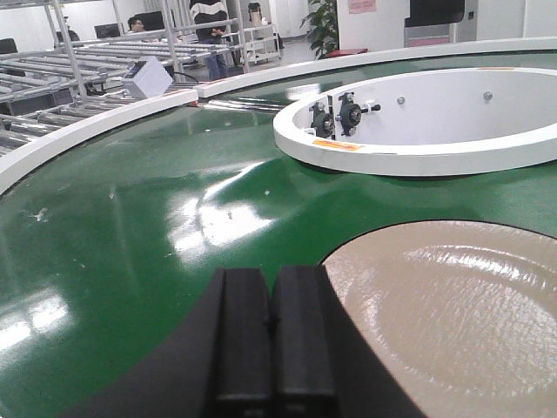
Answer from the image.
Give me the range from the camera to the point at <89, 340>. 37.1 cm
What depth does the camera see the point at <475, 135> at? 103.0 cm
What distance separates the point at <404, 201> from the camera? 52.3 cm
